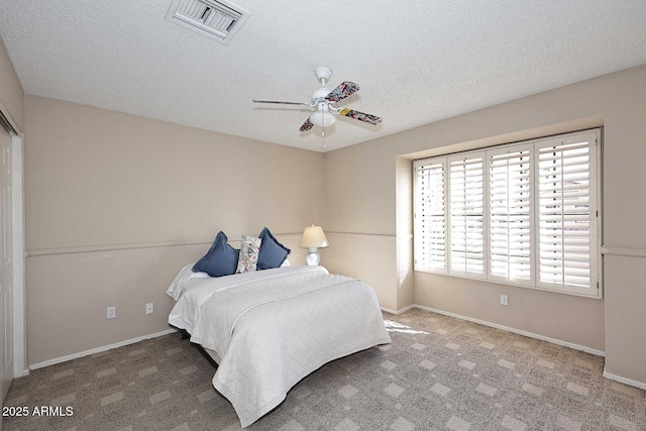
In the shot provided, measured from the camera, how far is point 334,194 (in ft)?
17.5

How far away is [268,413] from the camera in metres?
2.18

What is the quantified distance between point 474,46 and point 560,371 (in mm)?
2897

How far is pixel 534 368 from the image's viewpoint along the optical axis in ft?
9.00

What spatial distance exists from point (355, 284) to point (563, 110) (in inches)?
104

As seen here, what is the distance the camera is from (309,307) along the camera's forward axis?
99.8 inches

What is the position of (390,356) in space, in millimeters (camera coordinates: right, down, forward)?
(682, 1436, 3006)

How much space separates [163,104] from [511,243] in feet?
14.0

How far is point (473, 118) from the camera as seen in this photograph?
3.49 m

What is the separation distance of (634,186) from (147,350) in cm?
487

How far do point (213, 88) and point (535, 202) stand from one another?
11.9 feet

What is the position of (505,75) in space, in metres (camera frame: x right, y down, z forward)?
(1.60, -1.23, 2.60)

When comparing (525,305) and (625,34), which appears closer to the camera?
(625,34)

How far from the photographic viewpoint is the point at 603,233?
282 centimetres

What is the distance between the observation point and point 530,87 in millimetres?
2848

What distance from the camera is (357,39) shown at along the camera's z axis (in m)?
2.04

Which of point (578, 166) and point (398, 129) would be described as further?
point (398, 129)

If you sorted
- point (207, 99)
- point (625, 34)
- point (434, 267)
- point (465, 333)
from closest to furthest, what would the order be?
point (625, 34) < point (207, 99) < point (465, 333) < point (434, 267)

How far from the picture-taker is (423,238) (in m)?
4.47

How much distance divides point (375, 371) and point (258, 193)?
297 centimetres

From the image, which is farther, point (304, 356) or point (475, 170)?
point (475, 170)

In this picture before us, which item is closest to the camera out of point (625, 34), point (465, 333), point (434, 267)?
point (625, 34)

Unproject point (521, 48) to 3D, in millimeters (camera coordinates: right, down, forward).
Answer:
(1467, -1232, 2188)
